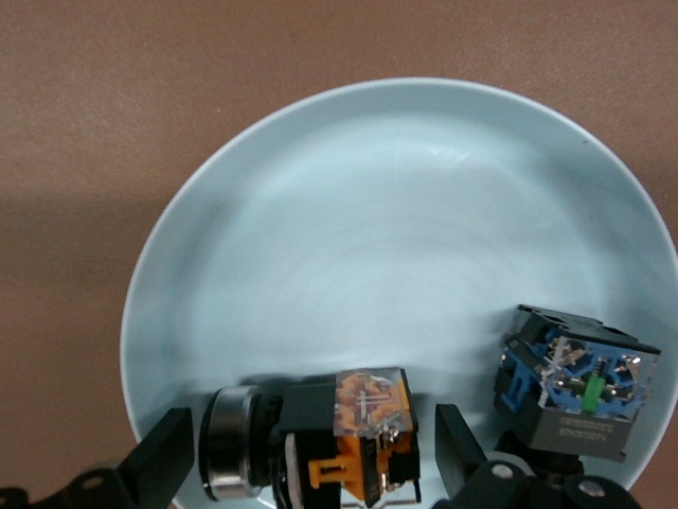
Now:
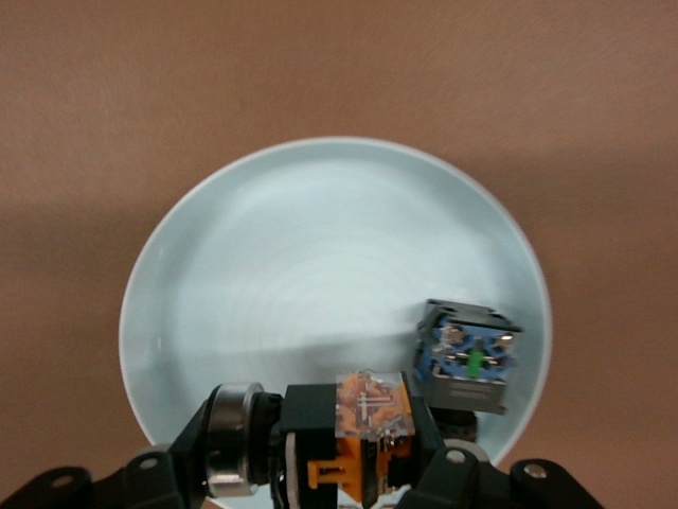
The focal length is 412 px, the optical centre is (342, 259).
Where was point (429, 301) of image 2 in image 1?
[521, 307]
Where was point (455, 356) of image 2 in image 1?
[566, 382]
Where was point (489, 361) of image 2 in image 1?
[612, 390]
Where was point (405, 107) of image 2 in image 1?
[506, 48]
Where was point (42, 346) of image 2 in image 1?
[24, 350]
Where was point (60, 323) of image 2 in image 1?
[47, 323]
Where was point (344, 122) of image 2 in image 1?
[424, 66]
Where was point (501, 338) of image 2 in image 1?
[630, 361]
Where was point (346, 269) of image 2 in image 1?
[416, 263]
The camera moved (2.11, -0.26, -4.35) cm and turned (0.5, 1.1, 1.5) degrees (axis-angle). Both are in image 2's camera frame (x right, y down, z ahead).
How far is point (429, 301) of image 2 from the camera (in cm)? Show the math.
In image 1: (521, 307)
Lens distortion: small
Without the rotation = (521, 307) rotated by (-0.5, -1.1, -1.5) degrees = (513, 306)
Shift in x = 513 - 429 = 84 px
Pixels from centre = 513 - 342 = 171 px
Depth = (focal length × move right - pixels from centre × move ahead) / shift = (412 × 2.11 - 171 × (-4.35)) / 84 = (869.32 - (-743.85)) / 84 = 1613.17 / 84 = 19.2 cm
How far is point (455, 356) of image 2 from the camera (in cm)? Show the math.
In image 1: (566, 382)
Lens distortion: small
Without the rotation = (566, 382) rotated by (-0.5, -1.1, -1.5) degrees = (560, 379)
Shift in x = 560 - 455 = 105 px
Pixels from centre = 560 - 342 = 218 px
Depth = (focal length × move right - pixels from centre × move ahead) / shift = (412 × 2.11 - 218 × (-4.35)) / 105 = (869.32 - (-948.3)) / 105 = 1817.62 / 105 = 17.3 cm
